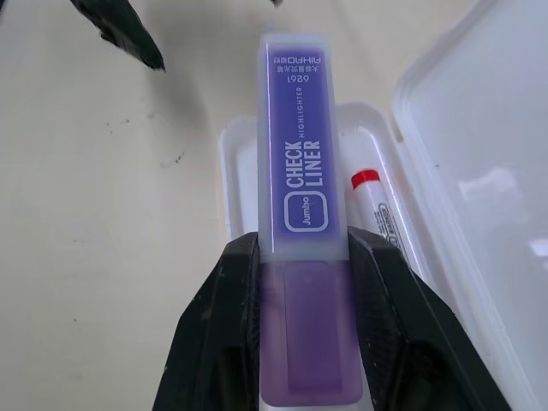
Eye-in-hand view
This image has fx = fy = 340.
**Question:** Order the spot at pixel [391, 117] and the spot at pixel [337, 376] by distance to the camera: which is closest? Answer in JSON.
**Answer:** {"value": "spot at pixel [337, 376]"}

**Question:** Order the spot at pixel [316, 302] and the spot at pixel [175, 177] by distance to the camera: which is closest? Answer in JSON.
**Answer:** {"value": "spot at pixel [316, 302]"}

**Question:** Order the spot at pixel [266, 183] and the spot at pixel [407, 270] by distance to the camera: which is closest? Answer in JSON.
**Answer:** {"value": "spot at pixel [407, 270]"}

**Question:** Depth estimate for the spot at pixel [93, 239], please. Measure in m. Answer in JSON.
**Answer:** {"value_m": 0.167}

